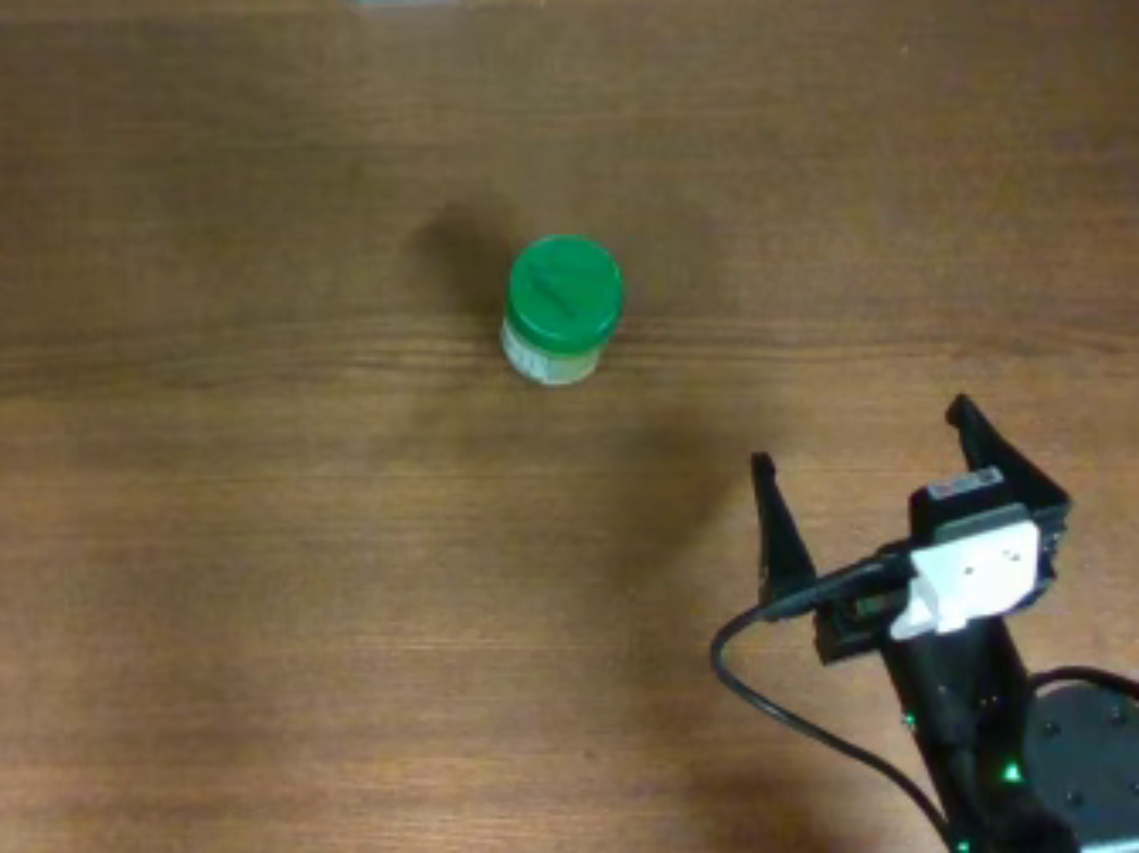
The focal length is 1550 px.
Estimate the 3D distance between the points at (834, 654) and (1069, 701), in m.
0.14
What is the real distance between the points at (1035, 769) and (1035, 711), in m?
0.02
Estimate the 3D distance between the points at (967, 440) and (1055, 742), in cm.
19.4
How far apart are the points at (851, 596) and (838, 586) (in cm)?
0.7
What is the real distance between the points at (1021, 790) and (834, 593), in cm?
11.9
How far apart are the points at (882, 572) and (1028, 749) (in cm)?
11.7
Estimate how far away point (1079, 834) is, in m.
0.58
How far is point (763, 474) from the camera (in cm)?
75.2
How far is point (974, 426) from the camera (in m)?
0.74
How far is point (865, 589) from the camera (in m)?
0.70
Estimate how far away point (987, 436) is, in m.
0.74
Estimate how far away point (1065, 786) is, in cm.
59.0
